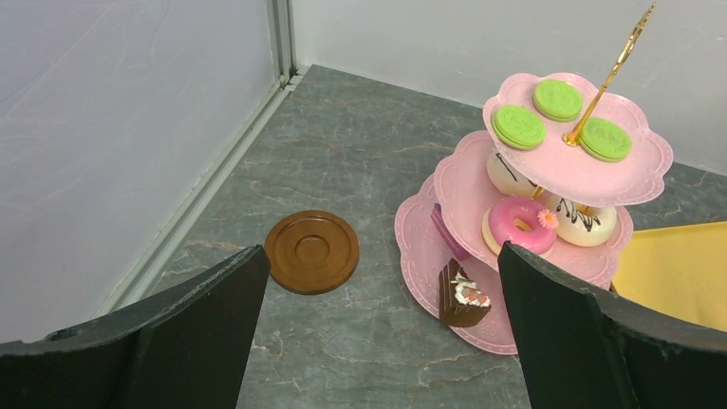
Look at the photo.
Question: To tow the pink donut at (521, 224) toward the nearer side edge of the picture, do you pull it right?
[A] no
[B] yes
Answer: B

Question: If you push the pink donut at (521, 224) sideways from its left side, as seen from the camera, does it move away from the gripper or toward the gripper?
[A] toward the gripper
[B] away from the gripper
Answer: B

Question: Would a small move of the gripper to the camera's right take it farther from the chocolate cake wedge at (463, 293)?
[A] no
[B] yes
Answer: A

